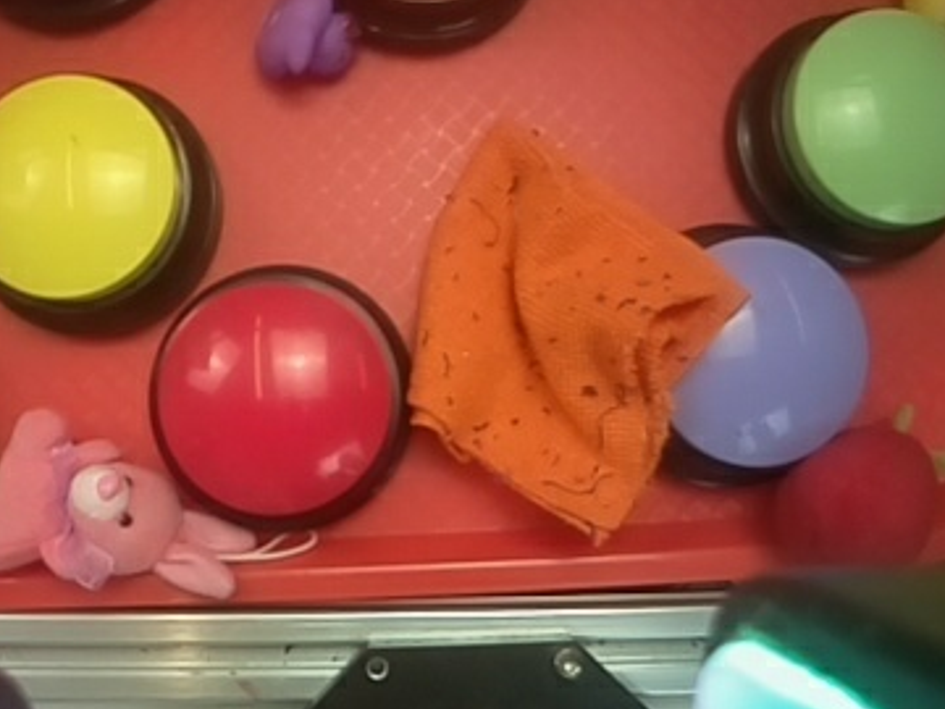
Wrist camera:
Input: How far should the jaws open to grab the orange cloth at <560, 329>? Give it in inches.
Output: 3.6
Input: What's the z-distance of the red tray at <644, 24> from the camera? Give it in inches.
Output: 11.8
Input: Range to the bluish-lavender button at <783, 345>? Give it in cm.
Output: 25.8
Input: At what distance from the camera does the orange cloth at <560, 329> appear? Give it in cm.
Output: 26.1
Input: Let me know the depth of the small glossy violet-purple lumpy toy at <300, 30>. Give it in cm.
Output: 27.5
